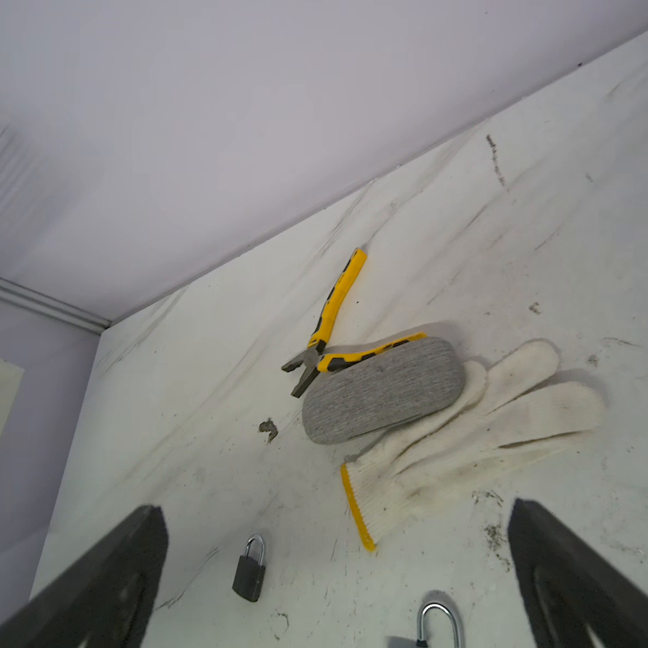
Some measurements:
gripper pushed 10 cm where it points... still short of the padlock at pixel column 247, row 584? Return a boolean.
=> true
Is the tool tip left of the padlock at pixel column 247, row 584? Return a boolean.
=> false
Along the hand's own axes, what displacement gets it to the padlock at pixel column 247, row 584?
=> left 8.0 cm; down 29.2 cm; forward 14.5 cm
